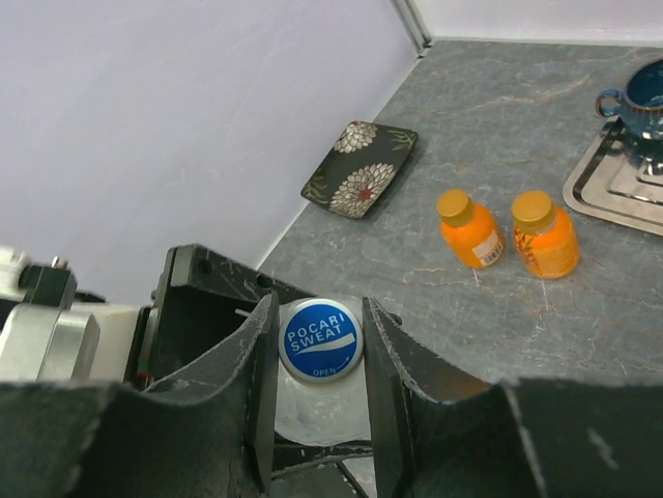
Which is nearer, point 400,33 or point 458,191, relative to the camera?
point 458,191

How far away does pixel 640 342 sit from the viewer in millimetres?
404

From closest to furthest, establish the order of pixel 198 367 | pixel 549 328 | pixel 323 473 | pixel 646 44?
pixel 198 367
pixel 549 328
pixel 323 473
pixel 646 44

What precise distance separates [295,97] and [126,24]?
0.31m

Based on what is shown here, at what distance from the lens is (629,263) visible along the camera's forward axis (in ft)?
1.45

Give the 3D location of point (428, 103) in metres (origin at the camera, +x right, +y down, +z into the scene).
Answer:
(0.186, -0.275, 0.759)

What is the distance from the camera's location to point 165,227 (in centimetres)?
74.3

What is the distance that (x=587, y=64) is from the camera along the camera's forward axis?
59.7 centimetres

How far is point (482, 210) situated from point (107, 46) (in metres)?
0.58

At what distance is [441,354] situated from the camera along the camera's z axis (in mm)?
516

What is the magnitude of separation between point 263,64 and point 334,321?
0.71m

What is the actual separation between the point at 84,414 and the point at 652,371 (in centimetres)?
49.8

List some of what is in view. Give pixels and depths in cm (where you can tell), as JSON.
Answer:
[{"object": "Pocari cap", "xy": [320, 339]}, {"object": "orange bottle", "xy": [469, 230], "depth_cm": 48.0}]

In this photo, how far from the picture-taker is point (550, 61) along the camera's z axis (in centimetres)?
64.0

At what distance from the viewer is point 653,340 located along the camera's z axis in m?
0.40

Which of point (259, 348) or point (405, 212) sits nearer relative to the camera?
point (259, 348)

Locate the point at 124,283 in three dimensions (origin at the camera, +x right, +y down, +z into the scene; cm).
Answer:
(-37.7, 6.2, 74.1)

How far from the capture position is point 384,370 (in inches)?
3.27
